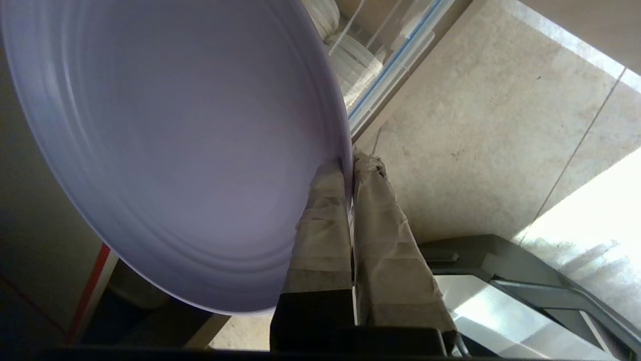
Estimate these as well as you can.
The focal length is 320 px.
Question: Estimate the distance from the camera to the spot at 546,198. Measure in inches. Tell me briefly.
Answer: Around 24.2 inches.

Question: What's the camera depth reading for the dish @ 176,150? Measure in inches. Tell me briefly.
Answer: Roughly 7.2 inches.

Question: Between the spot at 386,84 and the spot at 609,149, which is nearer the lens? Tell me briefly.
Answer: The spot at 386,84 is nearer the lens.

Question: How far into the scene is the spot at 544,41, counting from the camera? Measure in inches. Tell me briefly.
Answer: Estimated at 20.9 inches.

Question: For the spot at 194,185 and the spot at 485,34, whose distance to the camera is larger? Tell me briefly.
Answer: It's the spot at 485,34.

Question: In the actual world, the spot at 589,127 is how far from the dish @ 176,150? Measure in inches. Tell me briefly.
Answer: Just about 26.0 inches.

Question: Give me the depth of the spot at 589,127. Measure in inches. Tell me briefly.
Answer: It's about 21.7 inches away.

